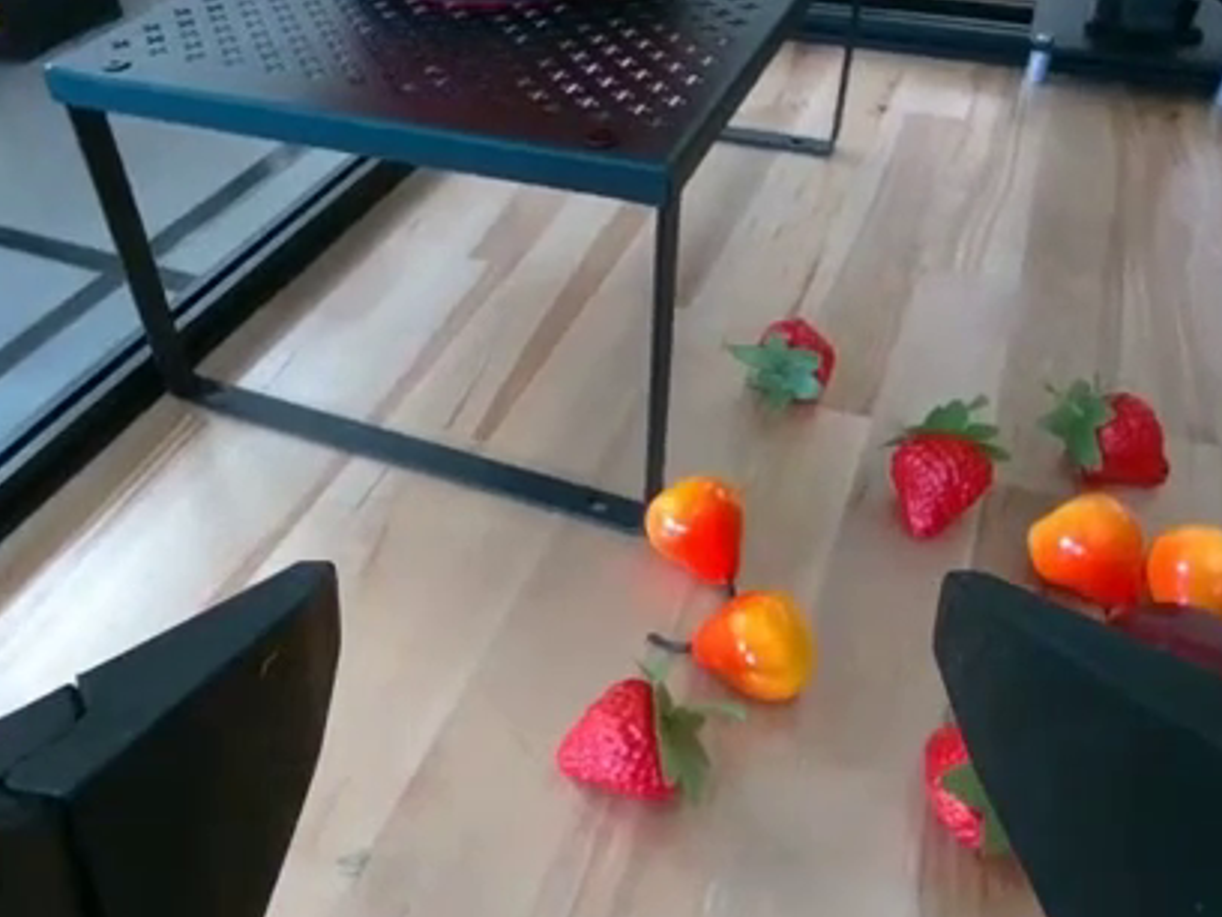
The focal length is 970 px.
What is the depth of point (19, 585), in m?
0.330
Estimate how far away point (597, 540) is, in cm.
33.8
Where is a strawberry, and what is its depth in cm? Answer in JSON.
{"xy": [944, 457], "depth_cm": 32.6}
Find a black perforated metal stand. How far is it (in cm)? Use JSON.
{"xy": [570, 94], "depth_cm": 28.5}
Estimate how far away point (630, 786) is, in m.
0.253
